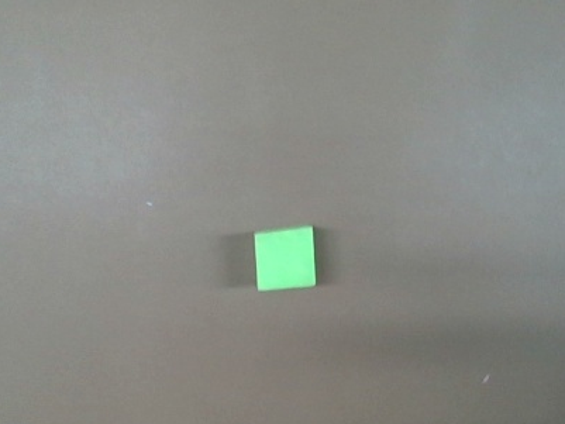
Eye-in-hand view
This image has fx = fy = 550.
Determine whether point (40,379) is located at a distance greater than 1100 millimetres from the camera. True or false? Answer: false
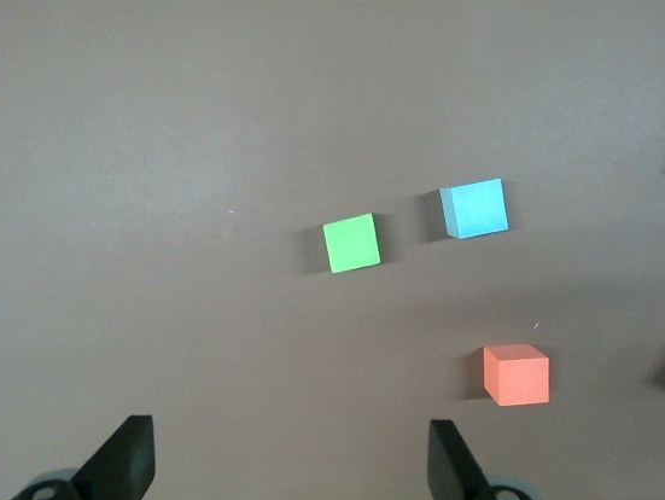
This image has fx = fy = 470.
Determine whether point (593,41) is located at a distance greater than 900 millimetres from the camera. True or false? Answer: false
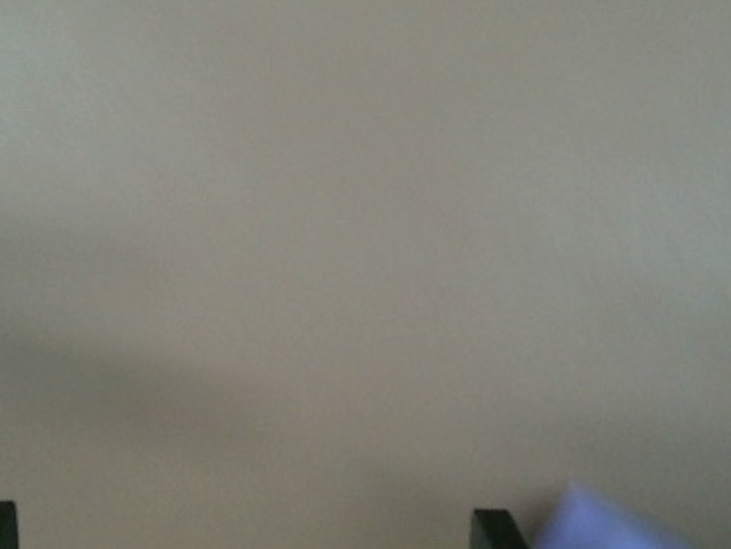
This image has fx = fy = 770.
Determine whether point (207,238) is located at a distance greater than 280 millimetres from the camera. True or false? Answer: true
